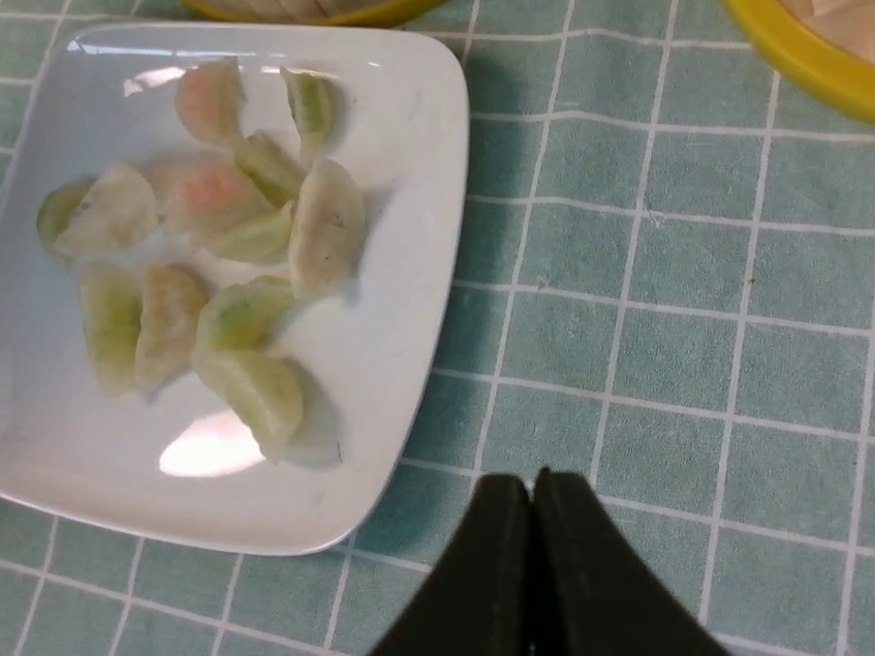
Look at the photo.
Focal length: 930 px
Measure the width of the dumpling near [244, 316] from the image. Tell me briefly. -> The estimated width of the dumpling near [244, 316] is 2.9 centimeters.
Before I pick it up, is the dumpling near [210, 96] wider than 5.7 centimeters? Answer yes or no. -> no
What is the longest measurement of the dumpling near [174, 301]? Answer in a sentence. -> A ruler laid along the dumpling near [174, 301] would read about 5.2 centimeters.
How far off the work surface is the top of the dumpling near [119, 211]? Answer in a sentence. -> The top of the dumpling near [119, 211] is 1.7 centimeters above the work surface.
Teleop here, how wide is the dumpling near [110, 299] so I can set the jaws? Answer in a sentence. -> The physical width of the dumpling near [110, 299] comes out to 2.5 centimeters.
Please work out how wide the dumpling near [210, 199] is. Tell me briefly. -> The dumpling near [210, 199] measures 4.5 centimeters across.
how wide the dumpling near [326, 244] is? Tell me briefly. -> The estimated width of the dumpling near [326, 244] is 3.2 centimeters.
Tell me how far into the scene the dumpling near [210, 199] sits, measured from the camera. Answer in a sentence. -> Judging by eye, the dumpling near [210, 199] is 41.8 centimeters from the camera.
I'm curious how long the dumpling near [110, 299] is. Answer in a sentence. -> The actual length of the dumpling near [110, 299] is close to 6.3 centimeters.
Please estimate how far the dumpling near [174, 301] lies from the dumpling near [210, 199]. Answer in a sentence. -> The distance from the dumpling near [174, 301] to the dumpling near [210, 199] is 5.0 centimeters.
